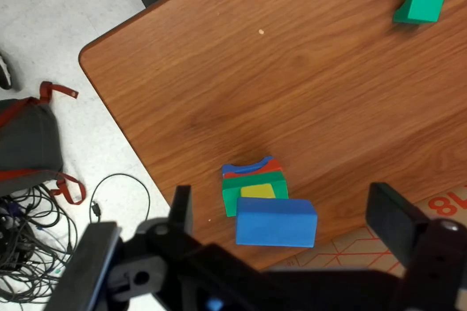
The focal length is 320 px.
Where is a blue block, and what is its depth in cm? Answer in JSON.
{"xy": [276, 221], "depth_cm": 24.6}
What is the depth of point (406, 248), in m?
0.129
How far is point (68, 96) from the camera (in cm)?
113.2
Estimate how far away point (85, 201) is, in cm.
126.6
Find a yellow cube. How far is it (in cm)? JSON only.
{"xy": [258, 190], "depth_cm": 30.1}
